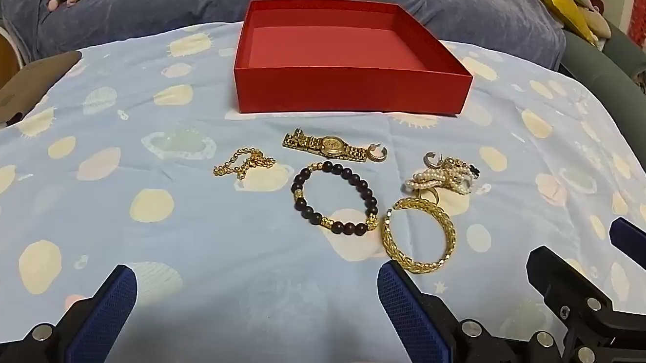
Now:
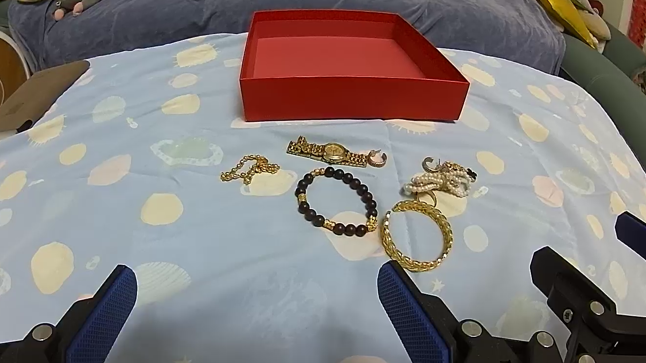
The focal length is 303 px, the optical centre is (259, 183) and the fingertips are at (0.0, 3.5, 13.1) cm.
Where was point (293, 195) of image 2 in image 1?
[289, 191]
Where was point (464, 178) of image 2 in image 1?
[467, 174]
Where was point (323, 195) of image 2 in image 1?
[321, 191]
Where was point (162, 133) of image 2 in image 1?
[154, 125]
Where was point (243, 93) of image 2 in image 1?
[238, 83]
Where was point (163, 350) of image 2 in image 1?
[157, 354]
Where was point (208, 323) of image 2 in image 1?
[203, 327]
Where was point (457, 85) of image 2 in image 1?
[460, 79]
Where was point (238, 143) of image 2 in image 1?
[232, 135]
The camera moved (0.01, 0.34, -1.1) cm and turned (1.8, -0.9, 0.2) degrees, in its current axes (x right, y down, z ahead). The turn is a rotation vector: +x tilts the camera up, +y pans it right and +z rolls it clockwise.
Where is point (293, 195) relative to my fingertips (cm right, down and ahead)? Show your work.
Same point in image 1: (289, 191)
Lens distortion: small
Corrected for the turn = (289, 191) rotated by (-1.8, 0.9, -0.2) degrees = (294, 200)
Parallax in y = 200 - 195 = 5 px, too small to triangulate
Estimated depth ~ 23.2 cm
Right of the camera = (x - centre x) * depth / focal length = (293 - 259) * 23.2 / 303 = 2.6 cm
Down from the camera = (y - centre y) * depth / focal length = (195 - 183) * 23.2 / 303 = 0.9 cm
From the fingertips = (right, down, depth) - fingertips = (2.6, 0.9, 23.2) - (0.0, 3.5, 13.1) = (2.6, -2.6, 10.1) cm
Is that point where the fingertips would close? no
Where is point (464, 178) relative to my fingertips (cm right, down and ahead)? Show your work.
Same point in image 1: (467, 174)
Lens distortion: too large to triangulate
Estimated depth ~ 22.0 cm
Right of the camera ~ 17.9 cm
Down from the camera ~ -0.5 cm
From the fingertips = (right, down, depth) - fingertips = (17.9, -0.5, 22.0) - (0.0, 3.5, 13.1) = (17.9, -4.0, 8.9) cm
Is that point where the fingertips would close? no
